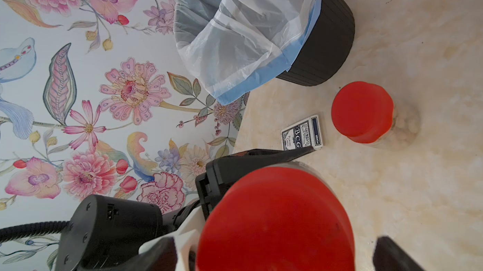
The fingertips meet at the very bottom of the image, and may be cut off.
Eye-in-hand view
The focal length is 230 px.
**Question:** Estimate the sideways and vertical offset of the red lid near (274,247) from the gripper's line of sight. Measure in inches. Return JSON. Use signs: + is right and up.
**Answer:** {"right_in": 0.0, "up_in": 0.3}

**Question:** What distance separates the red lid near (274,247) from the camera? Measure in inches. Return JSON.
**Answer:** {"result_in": 3.5}

